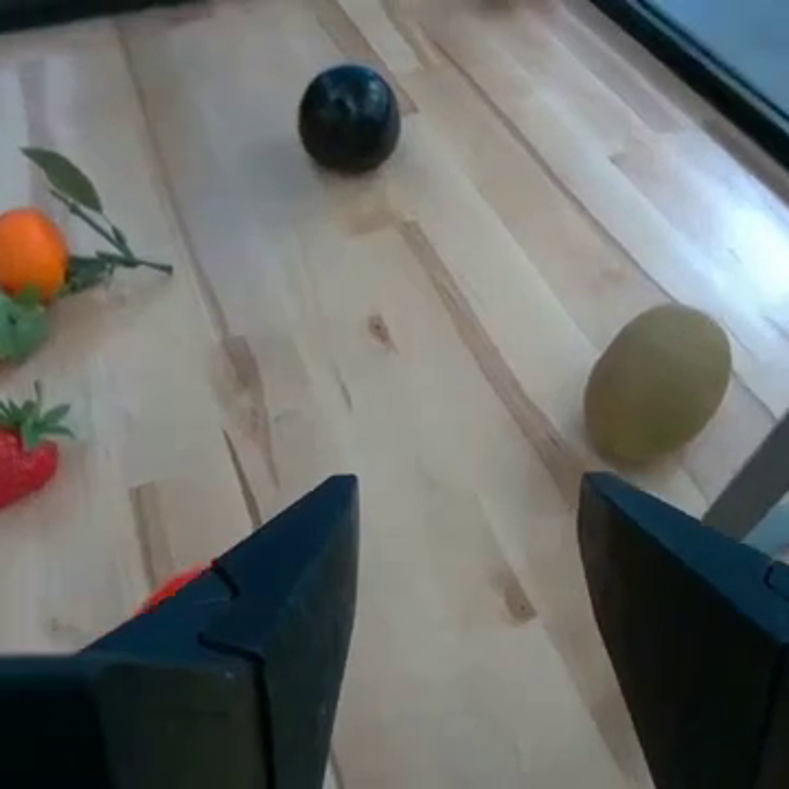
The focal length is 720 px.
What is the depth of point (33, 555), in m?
0.275
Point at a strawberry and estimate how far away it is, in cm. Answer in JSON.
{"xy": [14, 450], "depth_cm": 27.5}
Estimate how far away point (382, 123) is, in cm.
39.6
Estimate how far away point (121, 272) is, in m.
0.368
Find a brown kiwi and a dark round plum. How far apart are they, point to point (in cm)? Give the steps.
Brown kiwi: at (656, 384), depth ≈ 27.9 cm
Dark round plum: at (349, 117), depth ≈ 39.1 cm
Difference in the image plane ≈ 19.6 cm
Depth difference = 39.1 - 27.9 = 11.2 cm
Straight-line distance = sqrt(difference in the image plane^2 + depth difference^2) = sqrt(19.6^2 + 11.2^2) = 22.6 cm
